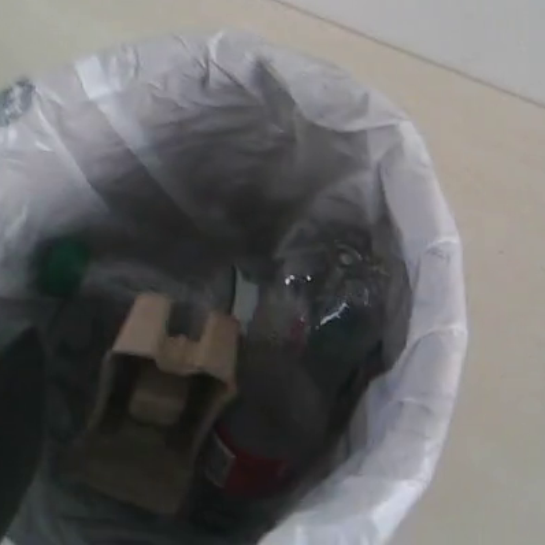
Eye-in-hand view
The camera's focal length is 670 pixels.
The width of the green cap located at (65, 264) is 0.029 meters.
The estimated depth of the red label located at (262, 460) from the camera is 0.349 meters.
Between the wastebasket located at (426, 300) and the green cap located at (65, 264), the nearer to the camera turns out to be the wastebasket.
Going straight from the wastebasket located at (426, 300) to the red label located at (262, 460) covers 0.161 meters.
